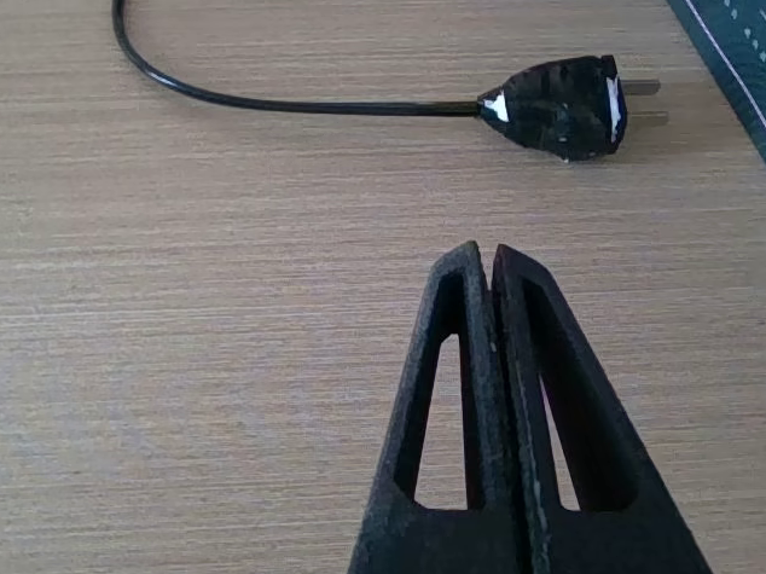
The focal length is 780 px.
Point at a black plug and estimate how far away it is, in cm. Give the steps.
Location: (556, 109)
Edge pixels: (516, 74), (625, 132)
Size in the image = sqrt((625 - 516)**2 + (132 - 74)**2) = 123 px
True size ~ 4.1 cm
Distance = focal length * true size / size in the image = 780 * 4.1 / 123 = 26.0 cm
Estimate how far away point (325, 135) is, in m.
0.27
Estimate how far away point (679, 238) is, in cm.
26.3
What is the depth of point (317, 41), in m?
0.28
